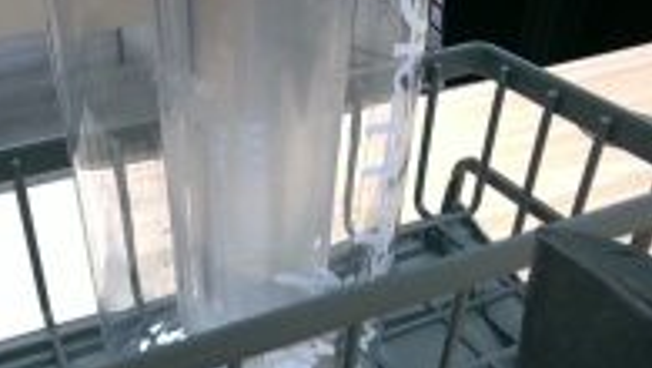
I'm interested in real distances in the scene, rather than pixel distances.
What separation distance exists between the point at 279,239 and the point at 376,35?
0.130 ft

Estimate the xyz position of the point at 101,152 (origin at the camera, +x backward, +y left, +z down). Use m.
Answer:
(-0.126, 0.040, -0.006)

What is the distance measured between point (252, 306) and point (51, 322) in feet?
0.327

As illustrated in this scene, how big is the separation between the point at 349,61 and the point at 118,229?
0.168ft

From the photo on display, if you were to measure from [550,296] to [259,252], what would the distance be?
0.054 m

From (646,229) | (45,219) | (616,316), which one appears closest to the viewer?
(616,316)

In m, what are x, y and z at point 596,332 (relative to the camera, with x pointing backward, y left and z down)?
(-0.090, -0.031, 0.017)

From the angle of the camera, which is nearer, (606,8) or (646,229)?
(646,229)

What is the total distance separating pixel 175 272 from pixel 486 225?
0.806 feet

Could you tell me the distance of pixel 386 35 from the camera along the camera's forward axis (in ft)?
0.406

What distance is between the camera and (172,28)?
0.112 m

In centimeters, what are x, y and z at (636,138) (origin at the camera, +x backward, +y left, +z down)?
(-20.9, -7.9, -1.1)

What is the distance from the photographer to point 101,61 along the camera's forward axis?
0.118 meters

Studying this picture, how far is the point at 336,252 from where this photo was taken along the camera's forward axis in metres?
0.142

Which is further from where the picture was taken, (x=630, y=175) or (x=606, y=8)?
(x=606, y=8)

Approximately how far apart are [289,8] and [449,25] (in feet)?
5.270

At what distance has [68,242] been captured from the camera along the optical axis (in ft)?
1.067

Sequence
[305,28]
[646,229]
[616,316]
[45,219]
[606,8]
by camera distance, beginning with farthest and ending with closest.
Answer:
[606,8] > [45,219] > [646,229] > [305,28] > [616,316]

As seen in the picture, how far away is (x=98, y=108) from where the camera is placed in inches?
4.83

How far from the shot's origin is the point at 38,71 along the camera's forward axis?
2.033 metres

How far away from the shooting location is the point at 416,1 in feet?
0.411

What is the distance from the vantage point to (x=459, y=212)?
27.0 centimetres
